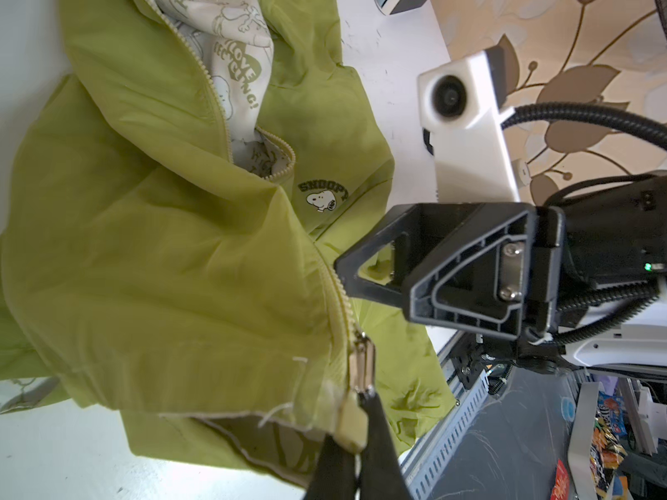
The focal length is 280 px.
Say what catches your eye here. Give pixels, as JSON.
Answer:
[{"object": "small metal zip slider", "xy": [362, 359]}]

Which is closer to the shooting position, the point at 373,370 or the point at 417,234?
the point at 373,370

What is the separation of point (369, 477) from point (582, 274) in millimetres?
169

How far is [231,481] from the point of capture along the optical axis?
0.267 meters

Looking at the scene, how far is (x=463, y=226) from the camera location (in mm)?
132

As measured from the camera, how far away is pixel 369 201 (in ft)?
1.212

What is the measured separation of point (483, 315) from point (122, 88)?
0.960 ft

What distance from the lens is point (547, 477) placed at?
54.5cm

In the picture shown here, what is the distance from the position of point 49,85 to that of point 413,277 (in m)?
0.325

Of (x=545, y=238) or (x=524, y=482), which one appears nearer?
(x=545, y=238)

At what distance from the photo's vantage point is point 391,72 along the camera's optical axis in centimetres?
48.9

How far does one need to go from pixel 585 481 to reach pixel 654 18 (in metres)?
0.874

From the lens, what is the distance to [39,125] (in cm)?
22.9

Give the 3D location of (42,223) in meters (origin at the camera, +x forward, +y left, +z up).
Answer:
(0.205, 0.192, 0.017)

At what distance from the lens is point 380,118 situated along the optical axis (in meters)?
0.457

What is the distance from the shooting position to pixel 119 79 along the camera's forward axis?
0.228 m

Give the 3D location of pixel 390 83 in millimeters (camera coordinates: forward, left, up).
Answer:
(483, -103, 273)

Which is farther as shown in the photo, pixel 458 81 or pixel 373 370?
pixel 458 81
